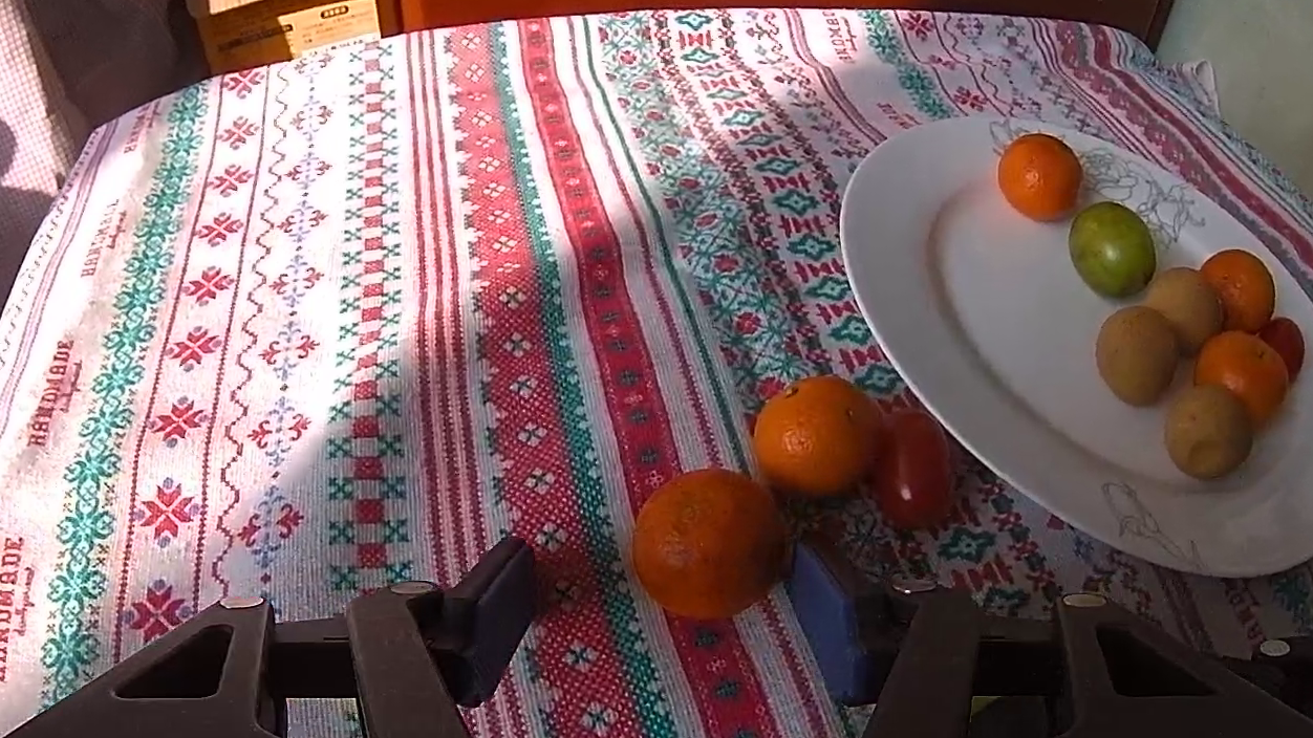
Pushing the orange fruit at pixel (712, 541) to the white plate at pixel (974, 300) moves it, in depth from the camera, farther
Relative to the white plate at pixel (974, 300), the orange fruit at pixel (712, 541) is on the left in the image.
the on-screen vertical direction for getting the orange fruit at pixel (712, 541) to the white plate at pixel (974, 300) is up
